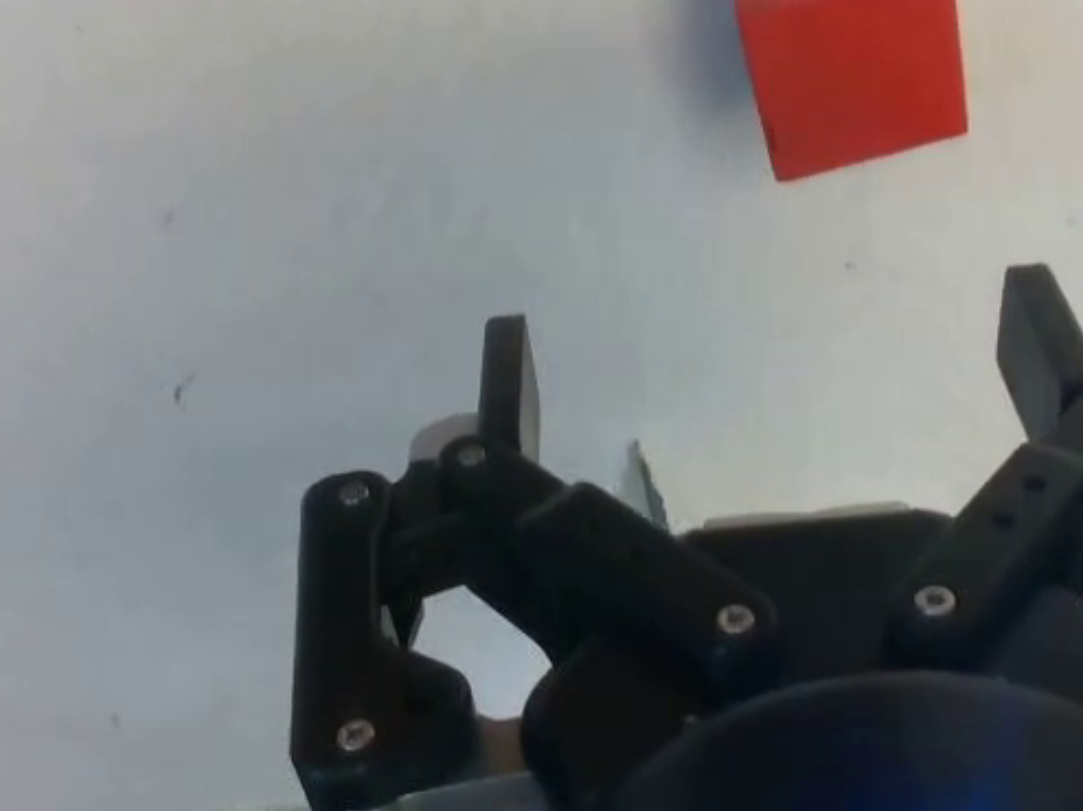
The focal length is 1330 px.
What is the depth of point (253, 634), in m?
0.56
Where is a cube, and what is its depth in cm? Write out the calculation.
Position in the image: (847, 55)
Edges: (749, 70), (960, 47)
Size in the image = √((960 − 749)² + (70 − 47)²) = 212 px
True size ≈ 4.9 cm
Depth = focal length × true size / size in the image = 1330 × 4.9 / 212 = 30.7 cm
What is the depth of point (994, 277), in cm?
42.9
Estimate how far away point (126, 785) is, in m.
0.64
